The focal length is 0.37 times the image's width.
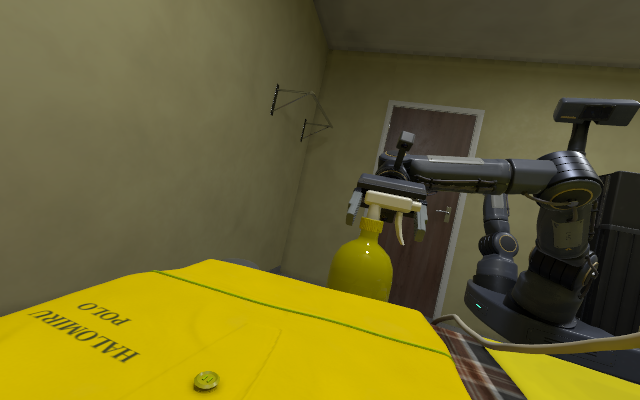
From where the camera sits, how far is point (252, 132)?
1770 mm

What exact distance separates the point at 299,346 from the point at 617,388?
424 mm

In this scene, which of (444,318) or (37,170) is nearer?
(444,318)

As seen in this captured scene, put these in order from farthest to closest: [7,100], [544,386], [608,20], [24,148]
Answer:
[608,20], [24,148], [7,100], [544,386]

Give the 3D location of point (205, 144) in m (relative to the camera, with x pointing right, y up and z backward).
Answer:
(-0.611, 0.296, -1.369)

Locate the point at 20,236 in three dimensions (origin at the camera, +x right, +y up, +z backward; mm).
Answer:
(-867, -106, -743)

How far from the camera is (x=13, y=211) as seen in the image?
2.356 feet

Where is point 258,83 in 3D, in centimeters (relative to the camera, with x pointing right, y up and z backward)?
(-41.1, 77.9, -171.5)

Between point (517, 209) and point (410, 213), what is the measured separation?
250.9cm

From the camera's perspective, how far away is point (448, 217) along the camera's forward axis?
245.9 cm

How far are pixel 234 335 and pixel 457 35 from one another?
113.91 inches

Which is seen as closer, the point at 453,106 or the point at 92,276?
the point at 92,276

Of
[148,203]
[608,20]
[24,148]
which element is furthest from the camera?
[608,20]

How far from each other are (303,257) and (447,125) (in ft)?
6.527

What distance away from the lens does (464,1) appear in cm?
191.6

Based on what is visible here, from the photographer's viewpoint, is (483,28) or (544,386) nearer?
(544,386)

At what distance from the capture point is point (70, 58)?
0.766m

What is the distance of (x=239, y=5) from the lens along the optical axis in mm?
1393

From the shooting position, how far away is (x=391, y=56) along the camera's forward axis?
269.8 cm

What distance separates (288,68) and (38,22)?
1.581m

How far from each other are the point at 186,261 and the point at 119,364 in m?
1.486

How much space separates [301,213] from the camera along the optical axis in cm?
282.3

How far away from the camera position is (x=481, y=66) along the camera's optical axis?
8.130ft
